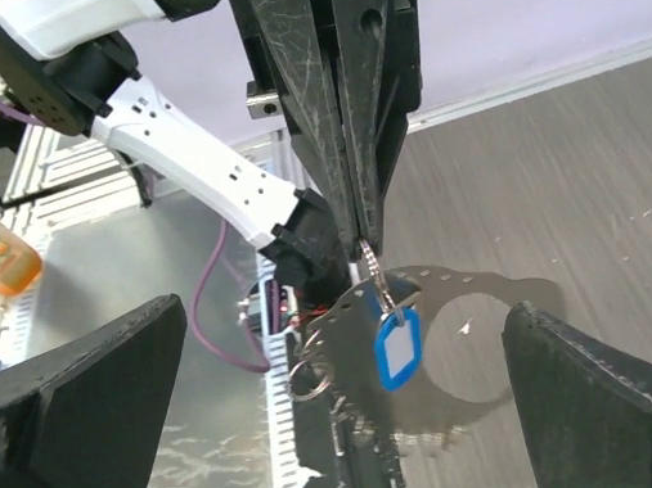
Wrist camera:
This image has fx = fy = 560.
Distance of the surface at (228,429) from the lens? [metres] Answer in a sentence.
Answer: In this image, the depth of the surface at (228,429) is roughly 0.603 metres.
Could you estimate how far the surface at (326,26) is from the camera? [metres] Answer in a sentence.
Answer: Seen from the camera, the surface at (326,26) lies at a depth of 0.193 metres.
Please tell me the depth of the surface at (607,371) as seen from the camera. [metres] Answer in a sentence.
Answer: The camera sees the surface at (607,371) at a depth of 0.091 metres.
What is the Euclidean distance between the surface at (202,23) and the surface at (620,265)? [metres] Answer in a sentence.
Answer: In the real scene, the surface at (202,23) and the surface at (620,265) are separated by 0.585 metres, point to point.
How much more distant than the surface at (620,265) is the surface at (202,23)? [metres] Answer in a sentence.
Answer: Taking the surface at (620,265) as the reference, the surface at (202,23) is farther away by 0.149 metres.
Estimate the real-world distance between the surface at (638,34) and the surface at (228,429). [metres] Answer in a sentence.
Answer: From the surface at (638,34) to the surface at (228,429) it is 0.796 metres.
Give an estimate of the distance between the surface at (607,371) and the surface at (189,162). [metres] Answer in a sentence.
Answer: Between the surface at (607,371) and the surface at (189,162), the distance is 0.473 metres.
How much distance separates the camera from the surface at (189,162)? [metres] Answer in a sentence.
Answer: Relative to the camera, the surface at (189,162) sits at a depth of 0.520 metres.
